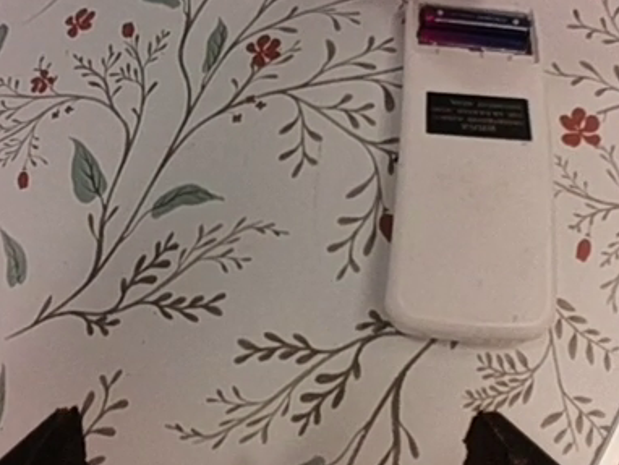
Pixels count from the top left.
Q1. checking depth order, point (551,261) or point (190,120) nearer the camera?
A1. point (551,261)

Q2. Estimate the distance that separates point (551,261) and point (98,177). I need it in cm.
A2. 16.7 cm

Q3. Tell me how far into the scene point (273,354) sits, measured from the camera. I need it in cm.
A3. 17.8 cm

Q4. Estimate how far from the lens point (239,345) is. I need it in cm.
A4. 18.0 cm

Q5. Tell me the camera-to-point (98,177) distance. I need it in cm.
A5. 20.5 cm

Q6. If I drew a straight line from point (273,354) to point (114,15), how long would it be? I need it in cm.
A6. 17.1 cm

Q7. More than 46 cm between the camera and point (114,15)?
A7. no

